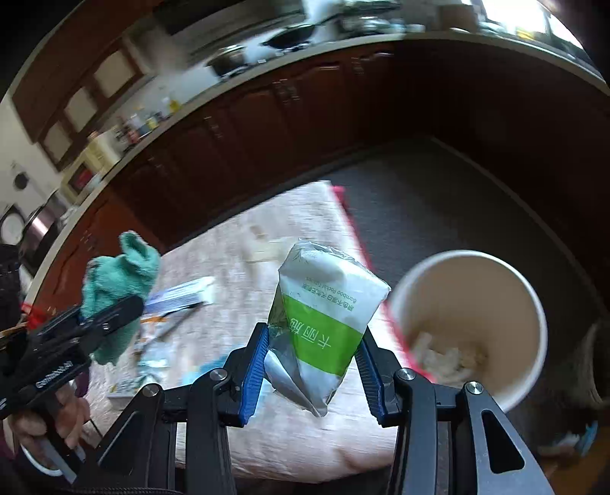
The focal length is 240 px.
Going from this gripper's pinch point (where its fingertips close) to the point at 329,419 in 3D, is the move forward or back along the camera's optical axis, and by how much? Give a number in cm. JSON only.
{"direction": "forward", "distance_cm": 3.1}

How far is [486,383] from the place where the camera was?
34.5 centimetres

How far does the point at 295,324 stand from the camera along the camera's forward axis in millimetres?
95

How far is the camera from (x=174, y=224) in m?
1.380

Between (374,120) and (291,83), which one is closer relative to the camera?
(291,83)

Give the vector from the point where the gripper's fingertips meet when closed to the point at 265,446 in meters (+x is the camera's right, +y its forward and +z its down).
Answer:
(-0.036, 0.028, 0.117)

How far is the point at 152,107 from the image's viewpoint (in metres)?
1.068

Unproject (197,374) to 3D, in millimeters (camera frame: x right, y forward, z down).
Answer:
(-152, 278, 147)

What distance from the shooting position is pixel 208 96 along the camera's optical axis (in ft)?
2.911

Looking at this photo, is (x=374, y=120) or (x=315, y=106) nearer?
(x=315, y=106)

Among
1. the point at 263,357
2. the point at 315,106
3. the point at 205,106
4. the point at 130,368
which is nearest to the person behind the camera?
the point at 263,357

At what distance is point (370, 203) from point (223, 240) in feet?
3.008

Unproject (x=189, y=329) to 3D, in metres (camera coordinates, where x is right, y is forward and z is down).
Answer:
(-0.188, 0.335, 0.098)

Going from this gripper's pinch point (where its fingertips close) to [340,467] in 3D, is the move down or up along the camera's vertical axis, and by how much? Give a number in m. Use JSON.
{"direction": "down", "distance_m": 0.119}

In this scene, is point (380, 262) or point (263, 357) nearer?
point (263, 357)

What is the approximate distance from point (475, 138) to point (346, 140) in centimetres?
78.8

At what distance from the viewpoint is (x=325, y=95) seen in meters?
1.038

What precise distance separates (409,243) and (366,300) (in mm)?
946

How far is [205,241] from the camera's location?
0.466 m

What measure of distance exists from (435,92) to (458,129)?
0.263m

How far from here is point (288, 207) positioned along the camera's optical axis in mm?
418

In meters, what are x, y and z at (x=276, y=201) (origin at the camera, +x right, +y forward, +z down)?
(-0.060, 0.451, -0.135)

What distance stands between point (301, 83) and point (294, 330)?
4.377 feet

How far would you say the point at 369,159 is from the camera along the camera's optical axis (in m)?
1.394

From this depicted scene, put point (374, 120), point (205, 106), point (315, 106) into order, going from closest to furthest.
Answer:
point (205, 106) < point (315, 106) < point (374, 120)

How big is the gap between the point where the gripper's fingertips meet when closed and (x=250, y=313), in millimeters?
199

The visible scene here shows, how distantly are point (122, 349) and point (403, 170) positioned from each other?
4.782 ft
